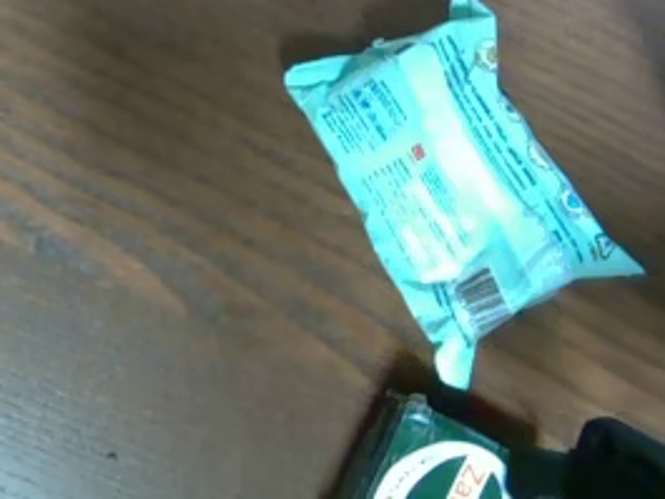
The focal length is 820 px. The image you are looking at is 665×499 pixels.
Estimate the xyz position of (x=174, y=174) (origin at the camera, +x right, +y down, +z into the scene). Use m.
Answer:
(-0.058, -0.027, 0.294)

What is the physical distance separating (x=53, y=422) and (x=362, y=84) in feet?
0.523

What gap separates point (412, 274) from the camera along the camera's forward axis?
29.8 cm

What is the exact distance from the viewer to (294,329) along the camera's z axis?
0.304 metres

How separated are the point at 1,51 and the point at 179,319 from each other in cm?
11.8

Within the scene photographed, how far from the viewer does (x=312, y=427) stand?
30.4 cm

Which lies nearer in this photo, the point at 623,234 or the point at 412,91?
the point at 412,91

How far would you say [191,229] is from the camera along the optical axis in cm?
29.5

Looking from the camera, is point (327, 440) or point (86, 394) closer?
point (86, 394)

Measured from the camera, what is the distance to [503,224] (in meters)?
0.288

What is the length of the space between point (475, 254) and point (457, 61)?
0.067 meters

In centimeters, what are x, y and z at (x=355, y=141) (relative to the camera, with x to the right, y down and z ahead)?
(0.7, -3.8, 29.1)

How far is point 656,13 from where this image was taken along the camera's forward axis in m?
0.356

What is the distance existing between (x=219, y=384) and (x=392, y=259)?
76 mm

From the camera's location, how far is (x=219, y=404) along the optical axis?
0.294 metres

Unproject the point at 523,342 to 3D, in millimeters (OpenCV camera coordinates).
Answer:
(69, 34, 329)

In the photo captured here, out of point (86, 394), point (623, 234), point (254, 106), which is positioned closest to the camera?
point (86, 394)

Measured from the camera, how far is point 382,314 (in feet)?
1.031

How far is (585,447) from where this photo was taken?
99mm

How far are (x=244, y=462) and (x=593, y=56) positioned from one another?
210mm

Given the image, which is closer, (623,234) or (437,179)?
(437,179)

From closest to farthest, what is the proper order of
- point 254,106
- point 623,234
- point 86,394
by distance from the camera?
point 86,394 → point 254,106 → point 623,234

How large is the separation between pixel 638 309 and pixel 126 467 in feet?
0.667
